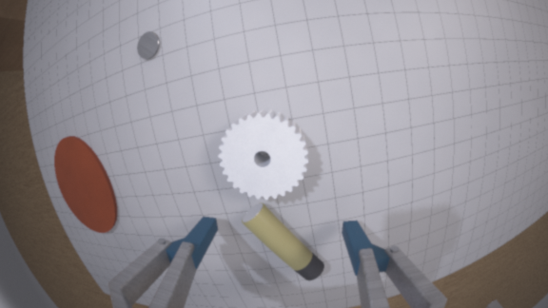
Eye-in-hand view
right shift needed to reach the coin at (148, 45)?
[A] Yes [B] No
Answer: [B]
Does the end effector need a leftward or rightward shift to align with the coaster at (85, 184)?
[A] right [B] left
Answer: [B]
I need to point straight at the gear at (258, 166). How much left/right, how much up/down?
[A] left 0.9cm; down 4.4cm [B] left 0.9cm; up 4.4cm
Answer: [B]
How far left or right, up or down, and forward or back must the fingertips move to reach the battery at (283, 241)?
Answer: right 0.3cm; down 0.6cm; back 0.7cm
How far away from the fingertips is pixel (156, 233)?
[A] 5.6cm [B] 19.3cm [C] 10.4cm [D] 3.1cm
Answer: [C]
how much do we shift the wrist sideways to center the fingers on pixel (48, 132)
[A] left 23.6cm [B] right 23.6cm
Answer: [A]
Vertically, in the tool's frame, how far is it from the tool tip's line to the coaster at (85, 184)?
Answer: up 1.2cm
